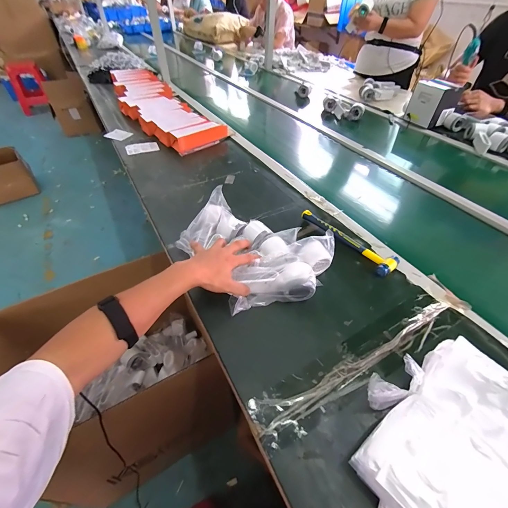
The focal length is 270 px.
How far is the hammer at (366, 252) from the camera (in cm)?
62.0
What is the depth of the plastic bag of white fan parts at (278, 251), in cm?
54.4
